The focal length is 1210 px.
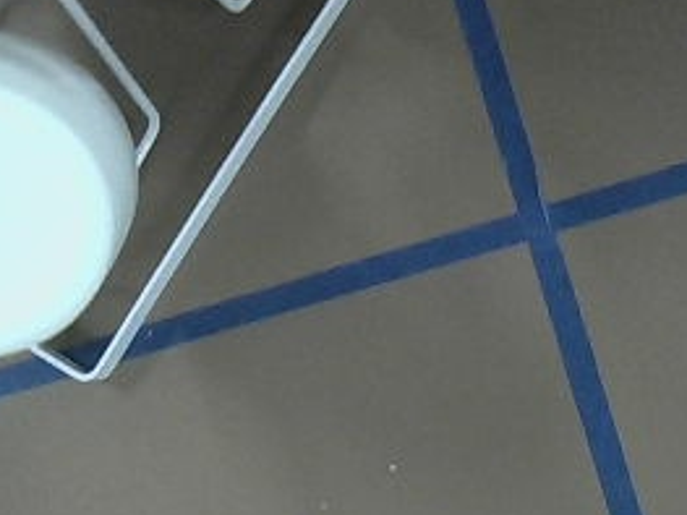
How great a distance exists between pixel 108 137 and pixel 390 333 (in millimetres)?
152

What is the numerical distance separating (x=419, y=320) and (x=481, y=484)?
0.06 metres

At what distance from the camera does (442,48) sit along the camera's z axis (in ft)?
1.33

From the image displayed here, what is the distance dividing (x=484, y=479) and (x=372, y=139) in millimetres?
117

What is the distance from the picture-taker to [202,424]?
40.0 centimetres

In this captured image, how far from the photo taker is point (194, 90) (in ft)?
1.35

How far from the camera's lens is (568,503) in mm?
386

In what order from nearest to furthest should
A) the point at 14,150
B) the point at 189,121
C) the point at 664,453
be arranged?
the point at 14,150
the point at 664,453
the point at 189,121

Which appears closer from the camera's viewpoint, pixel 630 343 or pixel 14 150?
pixel 14 150

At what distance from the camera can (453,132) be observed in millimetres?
401

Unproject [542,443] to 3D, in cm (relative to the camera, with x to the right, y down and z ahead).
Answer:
(6.4, 6.0, 38.8)

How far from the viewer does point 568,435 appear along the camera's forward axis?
0.39m

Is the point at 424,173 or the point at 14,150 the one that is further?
the point at 424,173

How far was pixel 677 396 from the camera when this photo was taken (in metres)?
0.39

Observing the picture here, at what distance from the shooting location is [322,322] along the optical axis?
0.40 metres

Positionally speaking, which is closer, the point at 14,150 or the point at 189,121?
the point at 14,150

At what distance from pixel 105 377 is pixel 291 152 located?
0.10m

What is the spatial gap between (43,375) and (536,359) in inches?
6.46

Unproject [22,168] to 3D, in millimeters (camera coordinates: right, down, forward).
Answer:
(-64, -17, 248)

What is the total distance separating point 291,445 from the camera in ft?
1.30

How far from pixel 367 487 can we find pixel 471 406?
1.70 inches

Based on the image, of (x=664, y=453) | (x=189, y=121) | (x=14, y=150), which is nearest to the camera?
(x=14, y=150)

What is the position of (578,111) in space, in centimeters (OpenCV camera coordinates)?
(7.6, -4.7, 39.8)
